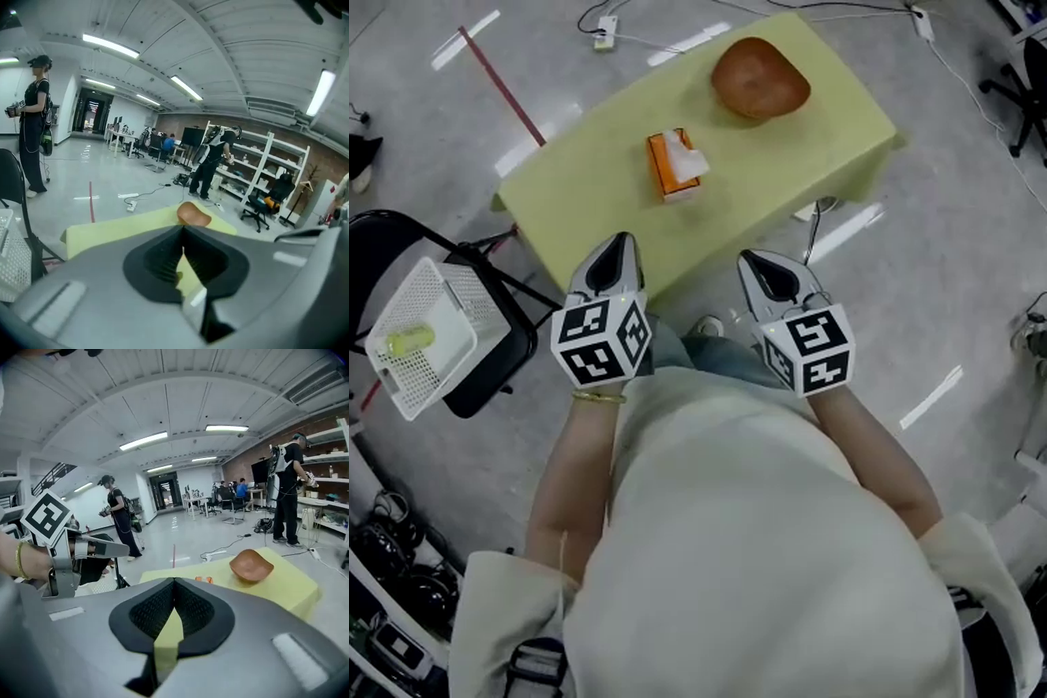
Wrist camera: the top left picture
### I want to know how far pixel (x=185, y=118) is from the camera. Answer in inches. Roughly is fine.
It's about 185 in away.

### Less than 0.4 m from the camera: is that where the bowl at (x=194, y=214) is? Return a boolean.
false

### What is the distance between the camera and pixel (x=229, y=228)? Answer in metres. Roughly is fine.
Maybe 0.70 m.

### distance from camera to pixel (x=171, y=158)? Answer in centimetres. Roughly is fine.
I'd estimate 434 cm.

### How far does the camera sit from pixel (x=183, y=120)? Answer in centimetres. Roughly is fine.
478 cm from the camera.

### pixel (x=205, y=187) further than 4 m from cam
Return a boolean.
false

